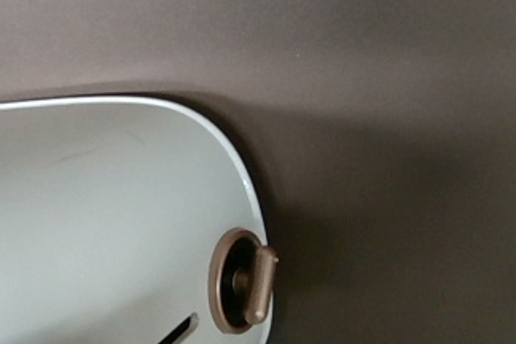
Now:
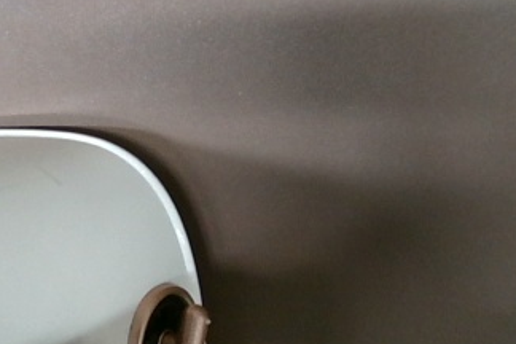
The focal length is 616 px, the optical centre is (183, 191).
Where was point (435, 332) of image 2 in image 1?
[481, 262]
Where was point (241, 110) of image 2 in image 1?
[299, 70]
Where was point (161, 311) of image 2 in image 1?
[235, 252]
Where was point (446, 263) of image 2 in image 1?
[491, 200]
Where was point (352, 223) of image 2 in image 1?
[404, 168]
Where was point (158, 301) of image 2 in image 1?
[231, 244]
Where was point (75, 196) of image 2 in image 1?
[157, 153]
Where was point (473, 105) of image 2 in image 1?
[514, 57]
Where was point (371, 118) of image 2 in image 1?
[420, 72]
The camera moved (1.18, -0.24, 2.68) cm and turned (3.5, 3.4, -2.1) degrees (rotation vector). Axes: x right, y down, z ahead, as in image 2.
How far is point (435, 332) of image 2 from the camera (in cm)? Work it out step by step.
In image 1: (481, 262)
Lens distortion: small
With the camera's turn undone = (481, 262) rotated by (-3.5, -3.4, 2.1) degrees = (436, 308)
Parallax in y = 308 - 332 = -24 px
Pixels from centre = 308 - 191 = 117 px
Depth = (focal length * move down - pixels from centre * move ahead) / parallax = (616 * (-0.24) - 117 * 2.68) / (-24) = (-147.84 - 313.56) / (-24) = -461.4 / (-24) = 19.2 cm
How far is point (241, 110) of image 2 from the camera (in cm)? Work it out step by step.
In image 1: (299, 70)
Lens distortion: small
With the camera's turn undone = (299, 70) rotated by (-3.5, -3.4, 2.1) degrees = (264, 113)
Parallax in x = 264 - 241 = 23 px
Pixels from centre = 264 - 183 = 81 px
Depth = (focal length * move right - pixels from centre * move ahead) / parallax = (616 * 1.18 - 81 * 2.68) / 23 = (726.88 - 217.08) / 23 = 509.8 / 23 = 22.2 cm
